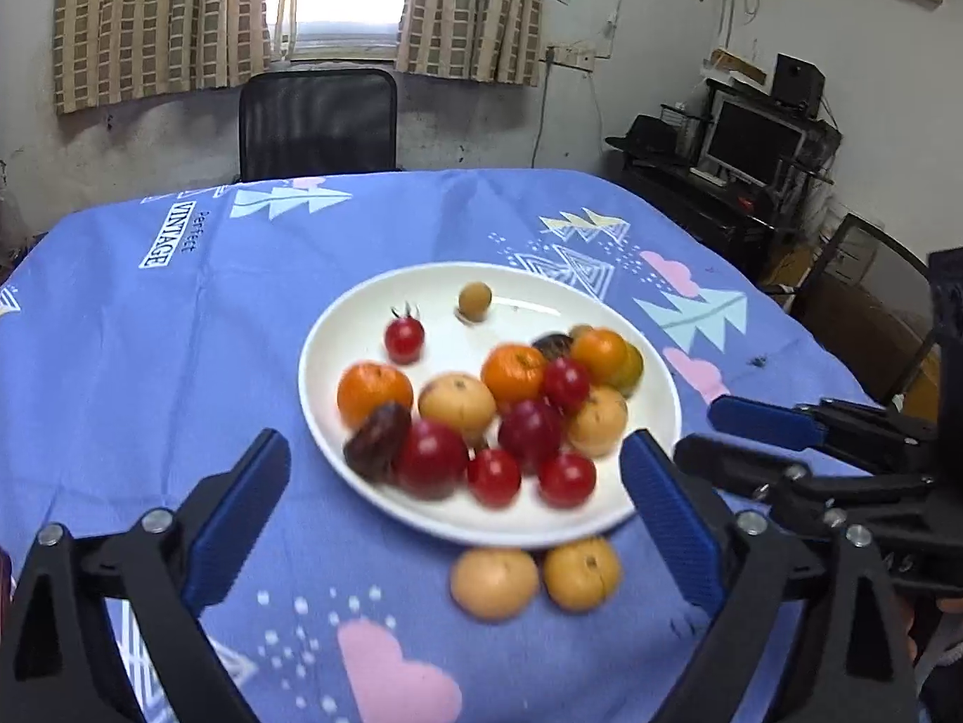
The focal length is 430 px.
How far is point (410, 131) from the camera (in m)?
1.351
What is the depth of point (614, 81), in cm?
144.9
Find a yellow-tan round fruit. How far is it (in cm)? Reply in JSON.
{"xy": [584, 570], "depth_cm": 17.4}
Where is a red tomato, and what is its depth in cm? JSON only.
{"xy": [494, 472], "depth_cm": 21.4}
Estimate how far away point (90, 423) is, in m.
0.212
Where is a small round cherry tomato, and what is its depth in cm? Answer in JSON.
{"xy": [564, 376], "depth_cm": 24.2}
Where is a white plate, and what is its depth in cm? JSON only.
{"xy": [533, 306], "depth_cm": 37.6}
